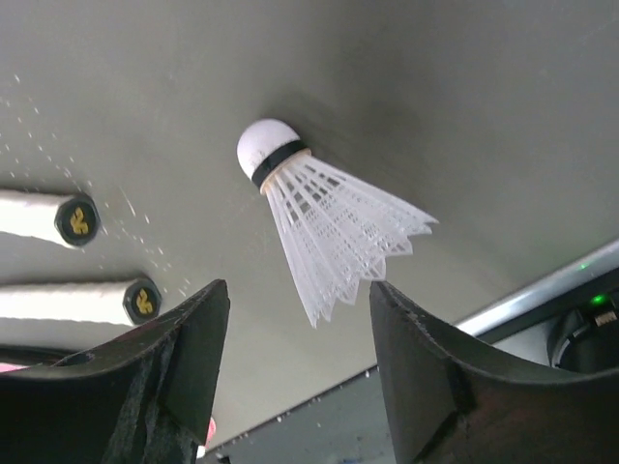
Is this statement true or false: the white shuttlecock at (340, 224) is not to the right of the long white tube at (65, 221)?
false
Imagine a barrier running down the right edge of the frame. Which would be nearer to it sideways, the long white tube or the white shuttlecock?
the white shuttlecock
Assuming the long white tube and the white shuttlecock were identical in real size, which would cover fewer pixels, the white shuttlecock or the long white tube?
the long white tube
